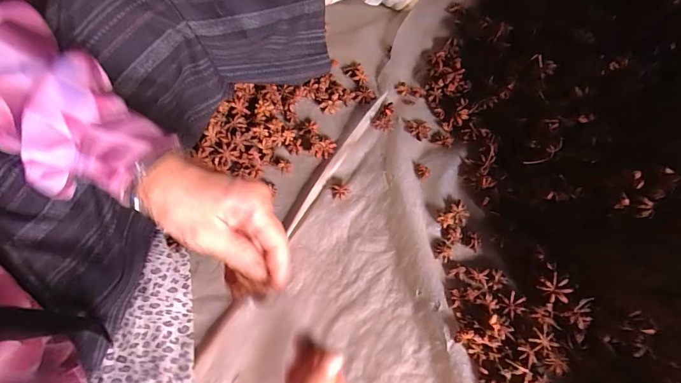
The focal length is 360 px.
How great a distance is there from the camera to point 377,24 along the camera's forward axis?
59.7 centimetres

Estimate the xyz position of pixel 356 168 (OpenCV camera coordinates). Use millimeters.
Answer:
(21, -32, 488)

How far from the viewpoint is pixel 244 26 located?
42.2 centimetres

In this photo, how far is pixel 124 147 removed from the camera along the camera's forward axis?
9.55 inches

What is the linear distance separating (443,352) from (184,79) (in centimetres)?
40.8

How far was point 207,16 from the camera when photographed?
37.6 cm

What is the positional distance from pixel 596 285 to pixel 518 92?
9.92 inches

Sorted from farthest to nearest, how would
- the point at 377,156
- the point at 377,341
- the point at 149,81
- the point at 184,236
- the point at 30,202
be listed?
1. the point at 377,156
2. the point at 377,341
3. the point at 149,81
4. the point at 30,202
5. the point at 184,236

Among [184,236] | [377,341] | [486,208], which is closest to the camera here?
[184,236]

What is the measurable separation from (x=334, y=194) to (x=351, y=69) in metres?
0.21

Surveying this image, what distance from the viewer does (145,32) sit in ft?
1.12

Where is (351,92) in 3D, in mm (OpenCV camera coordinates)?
(17, -147, 534)

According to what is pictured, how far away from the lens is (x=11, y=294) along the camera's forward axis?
0.28m

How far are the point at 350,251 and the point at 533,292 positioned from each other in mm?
209

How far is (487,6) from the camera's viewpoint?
61.9 centimetres

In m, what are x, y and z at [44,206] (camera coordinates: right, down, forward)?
(-0.261, 0.013, 0.316)

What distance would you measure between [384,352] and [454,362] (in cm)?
7.4

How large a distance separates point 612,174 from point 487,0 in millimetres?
398

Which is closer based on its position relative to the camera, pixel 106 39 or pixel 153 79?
pixel 106 39

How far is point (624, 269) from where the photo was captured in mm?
347

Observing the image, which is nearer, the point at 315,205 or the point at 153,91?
the point at 153,91

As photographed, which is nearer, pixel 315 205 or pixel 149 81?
pixel 149 81

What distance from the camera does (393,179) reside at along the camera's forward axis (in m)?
0.47
